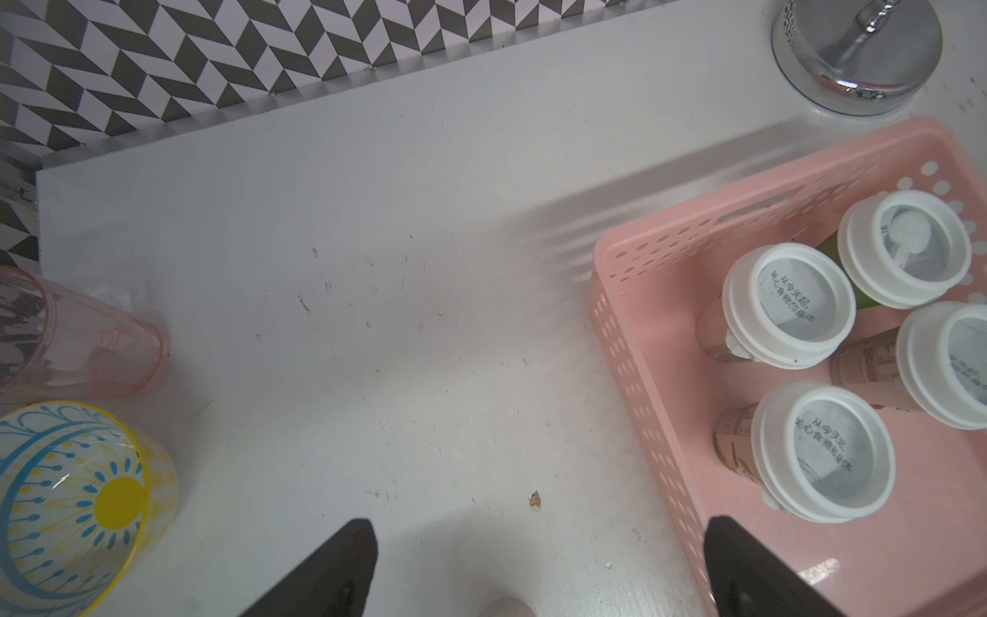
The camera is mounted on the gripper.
<question>Gust hitting the yogurt cup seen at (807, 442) on its outward-facing side: would it move left or right in the photo?
1. right
2. left</question>
<answer>2. left</answer>
<question>Once the photo is flipped left to right, which side of the frame holds the white printed lid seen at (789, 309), left or right?
1. right
2. left</question>
<answer>2. left</answer>
<question>Which way, left or right, is the correct direction to pan the camera to centre the yogurt cup?
1. right
2. left</question>
<answer>1. right</answer>
<question>If the camera swivels sideways, in which direction, left or right, does the white printed lid get centred before it is lost?
1. left
2. right</question>
<answer>2. right</answer>
